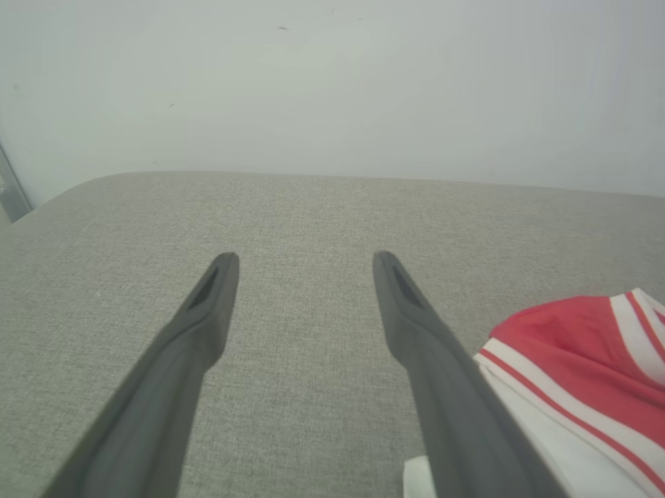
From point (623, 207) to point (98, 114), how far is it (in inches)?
32.80

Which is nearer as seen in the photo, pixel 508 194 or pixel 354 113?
pixel 508 194

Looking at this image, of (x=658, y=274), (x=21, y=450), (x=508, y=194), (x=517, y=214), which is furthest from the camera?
(x=508, y=194)

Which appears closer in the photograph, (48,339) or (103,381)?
(103,381)

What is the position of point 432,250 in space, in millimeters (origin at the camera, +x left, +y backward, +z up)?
(-86, -298, -1)

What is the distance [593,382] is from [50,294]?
0.365m

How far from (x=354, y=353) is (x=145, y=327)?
142mm

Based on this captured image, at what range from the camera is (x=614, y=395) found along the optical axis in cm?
17.4

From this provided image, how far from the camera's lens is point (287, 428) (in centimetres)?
17.8

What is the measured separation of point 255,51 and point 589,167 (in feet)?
2.026

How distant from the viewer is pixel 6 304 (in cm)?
24.1

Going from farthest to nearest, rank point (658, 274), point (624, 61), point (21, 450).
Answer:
1. point (624, 61)
2. point (658, 274)
3. point (21, 450)

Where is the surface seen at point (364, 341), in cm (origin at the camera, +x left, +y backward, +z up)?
(-2.0, -22.0, -6.0)

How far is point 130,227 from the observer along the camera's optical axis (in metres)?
0.325

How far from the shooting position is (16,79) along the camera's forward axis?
57.0 centimetres

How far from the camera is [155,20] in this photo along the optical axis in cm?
50.8

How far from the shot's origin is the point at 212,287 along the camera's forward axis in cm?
8.6

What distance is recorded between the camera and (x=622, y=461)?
155 millimetres

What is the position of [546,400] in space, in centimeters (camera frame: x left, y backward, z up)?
(-11.1, -17.9, -7.9)

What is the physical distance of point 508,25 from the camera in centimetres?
49.0

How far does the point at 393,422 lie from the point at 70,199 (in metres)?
0.442

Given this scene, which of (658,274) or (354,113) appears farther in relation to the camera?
(354,113)

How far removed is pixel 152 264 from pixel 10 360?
11.0 centimetres
